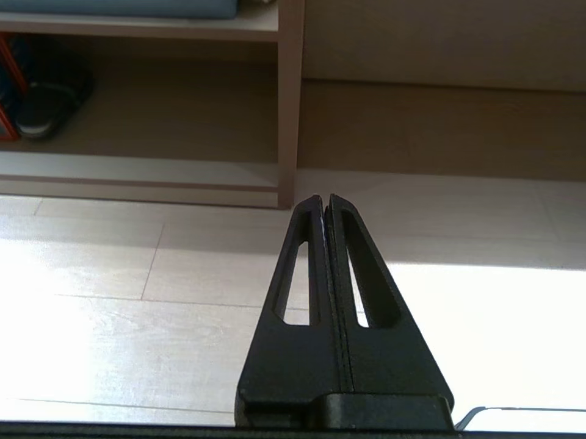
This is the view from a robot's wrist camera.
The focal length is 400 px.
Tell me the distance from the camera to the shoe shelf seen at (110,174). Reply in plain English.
The camera is 0.883 m from the shoe shelf seen at (110,174).
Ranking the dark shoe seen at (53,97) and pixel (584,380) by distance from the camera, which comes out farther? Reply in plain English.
The dark shoe seen at (53,97) is the more distant one.
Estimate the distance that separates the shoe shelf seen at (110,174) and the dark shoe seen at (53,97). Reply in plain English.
I get 0.268 m.
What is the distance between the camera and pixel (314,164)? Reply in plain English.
1.022 m, roughly.
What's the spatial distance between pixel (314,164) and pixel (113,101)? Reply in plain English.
About 0.552 m, straight-line.
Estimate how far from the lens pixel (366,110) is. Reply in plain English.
The camera is 1.154 m from pixel (366,110).
